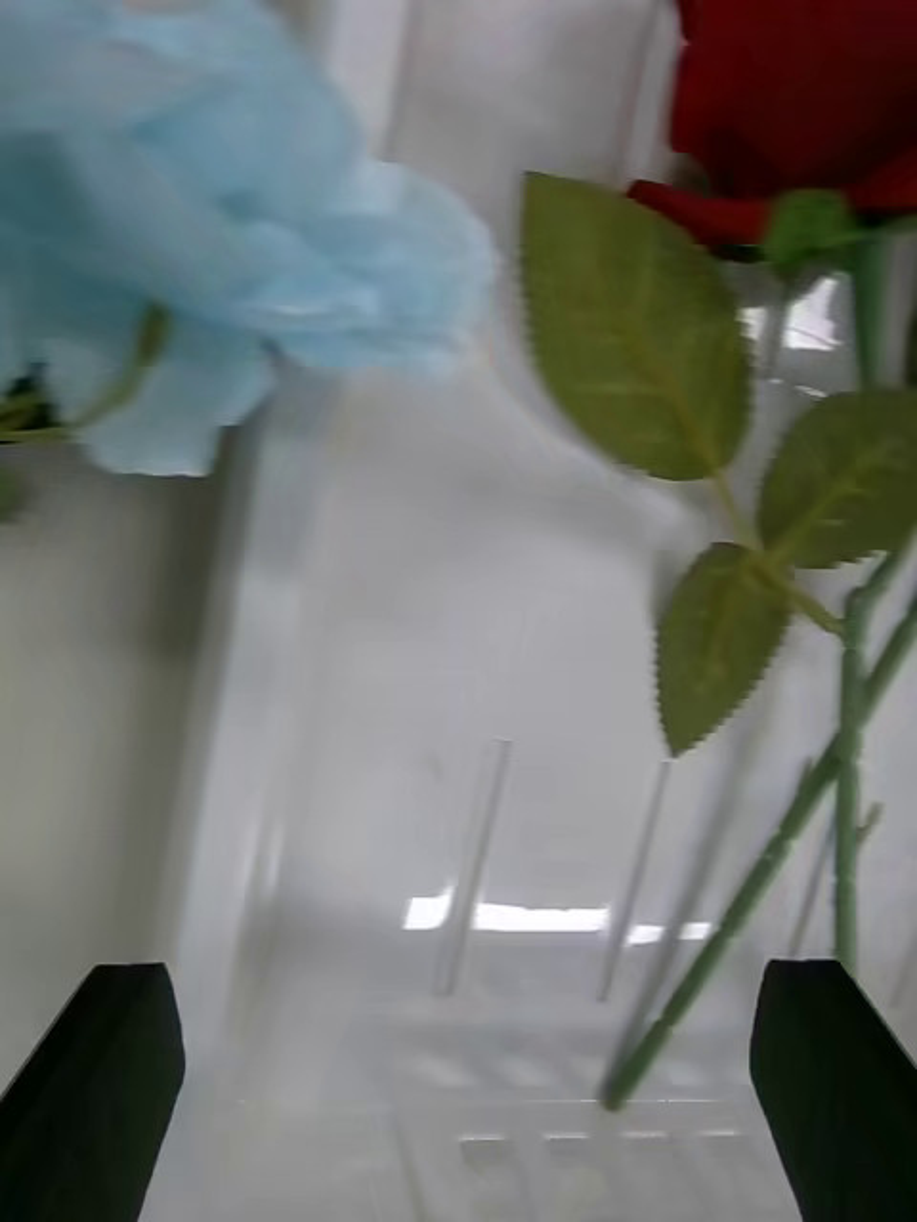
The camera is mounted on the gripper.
Query: Should a rope on the thick green stem located at 621,1079 be pulled rightwards to centre it in the frame?
Result: no
Query: Suppose someone pokes the veined leaf located at 639,337 so it slides right in the picture; does it go away from the centre or toward the centre of the frame?
Result: away from the centre
